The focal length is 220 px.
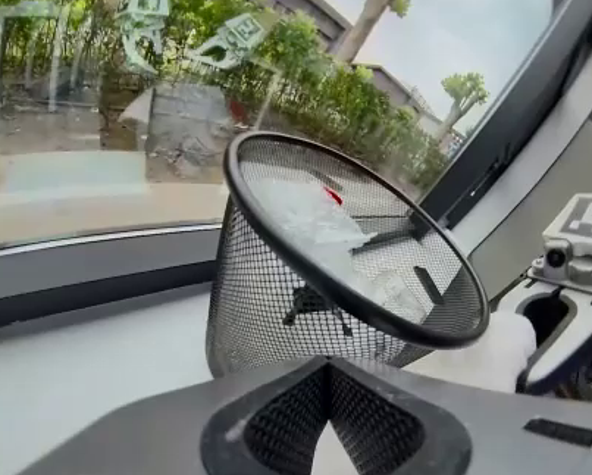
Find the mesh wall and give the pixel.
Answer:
[276, 303]

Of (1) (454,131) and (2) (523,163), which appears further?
(2) (523,163)

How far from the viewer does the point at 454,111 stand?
1.764 ft

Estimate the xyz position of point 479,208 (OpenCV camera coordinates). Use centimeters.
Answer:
(127.1, -22.8, 124.2)

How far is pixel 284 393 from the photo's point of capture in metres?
0.071

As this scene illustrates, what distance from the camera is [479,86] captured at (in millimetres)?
490

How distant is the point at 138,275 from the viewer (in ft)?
0.783

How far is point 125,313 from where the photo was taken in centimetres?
23.5

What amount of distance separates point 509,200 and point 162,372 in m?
1.840

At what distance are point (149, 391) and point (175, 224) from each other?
0.724 feet

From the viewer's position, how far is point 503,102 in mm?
541

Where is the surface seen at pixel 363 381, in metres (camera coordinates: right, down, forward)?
(0.026, 0.057, 0.075)

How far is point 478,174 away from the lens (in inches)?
26.49

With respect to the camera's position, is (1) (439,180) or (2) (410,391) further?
(1) (439,180)

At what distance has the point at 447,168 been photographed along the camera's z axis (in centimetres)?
73.4

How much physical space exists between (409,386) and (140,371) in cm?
26.9

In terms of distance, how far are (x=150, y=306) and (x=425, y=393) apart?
1.011 feet

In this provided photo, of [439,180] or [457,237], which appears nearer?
[439,180]
